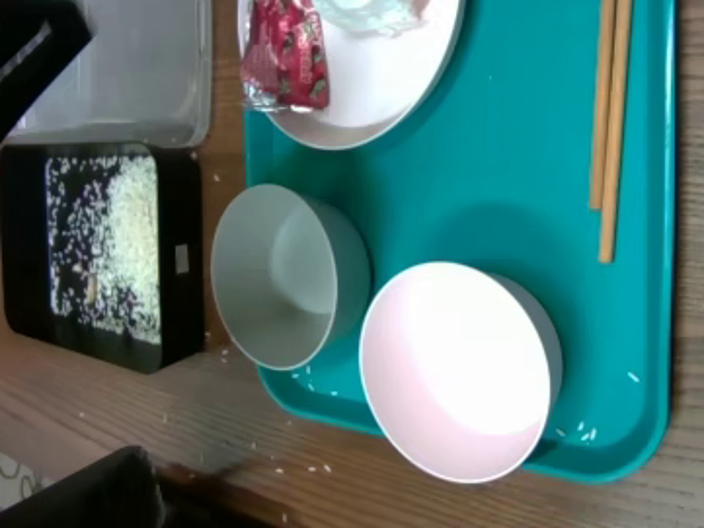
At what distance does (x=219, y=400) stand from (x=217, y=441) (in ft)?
0.121

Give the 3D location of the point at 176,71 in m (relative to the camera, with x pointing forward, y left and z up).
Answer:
(0.506, 0.131, 0.148)

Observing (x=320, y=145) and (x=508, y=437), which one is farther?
(x=320, y=145)

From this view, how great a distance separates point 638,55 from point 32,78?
10.28 inches

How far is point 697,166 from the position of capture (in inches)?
11.23

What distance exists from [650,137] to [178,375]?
0.447 metres

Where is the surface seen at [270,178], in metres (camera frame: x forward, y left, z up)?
(0.483, 0.058, 0.064)

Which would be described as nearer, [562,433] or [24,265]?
[562,433]

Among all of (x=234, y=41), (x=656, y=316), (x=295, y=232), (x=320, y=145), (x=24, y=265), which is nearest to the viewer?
(x=656, y=316)

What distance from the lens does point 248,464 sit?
53.7 cm

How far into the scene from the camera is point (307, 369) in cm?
47.6

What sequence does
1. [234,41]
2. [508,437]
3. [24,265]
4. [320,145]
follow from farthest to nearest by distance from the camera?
[24,265]
[234,41]
[320,145]
[508,437]

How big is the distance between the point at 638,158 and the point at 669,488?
0.172 m

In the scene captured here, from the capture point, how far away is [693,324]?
11.54 inches

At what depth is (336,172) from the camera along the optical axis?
0.440 m

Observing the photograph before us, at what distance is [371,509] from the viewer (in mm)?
451

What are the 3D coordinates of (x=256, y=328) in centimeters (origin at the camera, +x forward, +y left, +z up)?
(46.1, 6.4, -4.5)

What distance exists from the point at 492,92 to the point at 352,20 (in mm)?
95

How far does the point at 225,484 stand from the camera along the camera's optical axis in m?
0.559

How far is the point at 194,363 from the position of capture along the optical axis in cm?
57.2

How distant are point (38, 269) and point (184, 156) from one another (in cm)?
28.1

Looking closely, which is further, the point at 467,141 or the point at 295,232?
the point at 295,232

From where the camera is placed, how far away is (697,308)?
291 millimetres
